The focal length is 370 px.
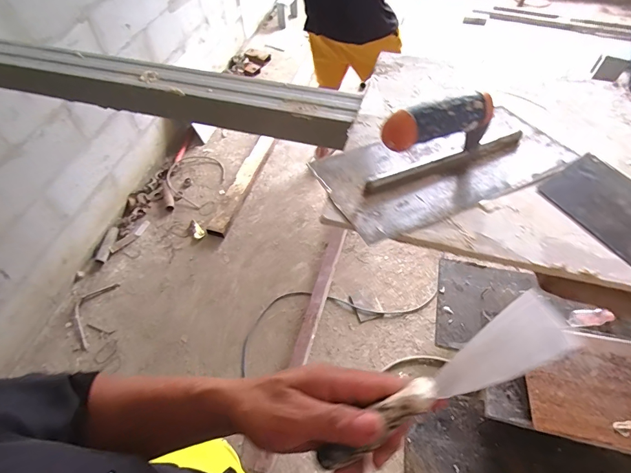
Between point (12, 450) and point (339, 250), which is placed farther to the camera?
point (339, 250)

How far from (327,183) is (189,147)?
2245 mm

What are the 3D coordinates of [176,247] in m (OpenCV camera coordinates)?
(-0.738, 0.060, 1.925)

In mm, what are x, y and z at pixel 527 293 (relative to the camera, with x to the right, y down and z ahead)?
(450, 122, 804)

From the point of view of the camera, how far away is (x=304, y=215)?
6.713 feet

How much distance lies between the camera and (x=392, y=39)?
175.1 centimetres

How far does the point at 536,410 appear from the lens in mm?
603

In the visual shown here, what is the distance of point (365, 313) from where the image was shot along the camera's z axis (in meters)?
1.694

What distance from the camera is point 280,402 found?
0.271 meters

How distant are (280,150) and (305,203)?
0.438 m

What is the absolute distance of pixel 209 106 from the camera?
504mm

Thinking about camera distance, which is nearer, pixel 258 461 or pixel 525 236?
pixel 525 236

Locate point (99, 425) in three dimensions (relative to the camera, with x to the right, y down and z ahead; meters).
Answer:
(-0.191, 0.167, 0.317)

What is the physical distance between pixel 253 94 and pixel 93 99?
0.239 metres

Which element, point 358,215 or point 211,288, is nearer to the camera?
point 358,215

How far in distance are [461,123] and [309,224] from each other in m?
1.671

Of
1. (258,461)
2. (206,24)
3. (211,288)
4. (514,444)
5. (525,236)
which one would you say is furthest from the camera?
(206,24)

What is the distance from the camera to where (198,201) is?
2.110m

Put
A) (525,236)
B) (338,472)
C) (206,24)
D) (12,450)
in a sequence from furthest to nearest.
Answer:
(206,24) → (525,236) → (338,472) → (12,450)

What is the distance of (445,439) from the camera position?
2.093 ft

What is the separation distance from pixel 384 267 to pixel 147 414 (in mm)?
1591

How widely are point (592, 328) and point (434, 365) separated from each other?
877 millimetres

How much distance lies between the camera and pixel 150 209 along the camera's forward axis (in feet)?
6.785
